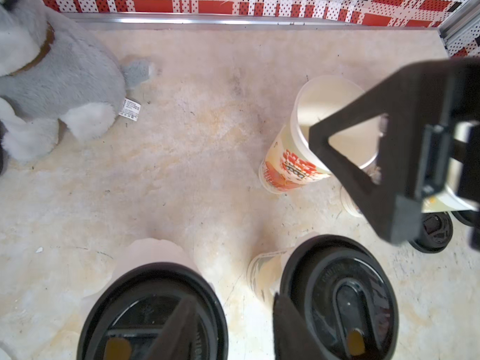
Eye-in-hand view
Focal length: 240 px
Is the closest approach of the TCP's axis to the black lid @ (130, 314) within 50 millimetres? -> no
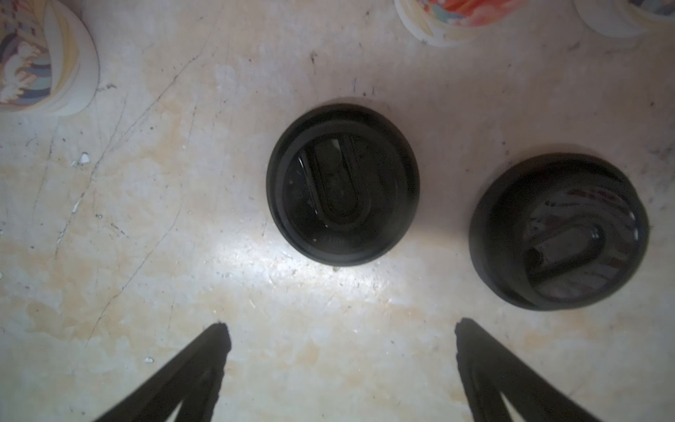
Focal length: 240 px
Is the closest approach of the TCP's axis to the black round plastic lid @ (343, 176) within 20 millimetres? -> no
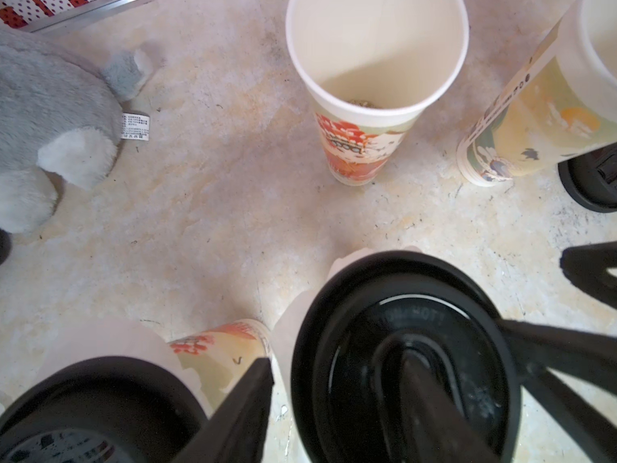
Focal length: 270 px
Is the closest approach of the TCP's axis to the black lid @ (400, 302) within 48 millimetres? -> yes
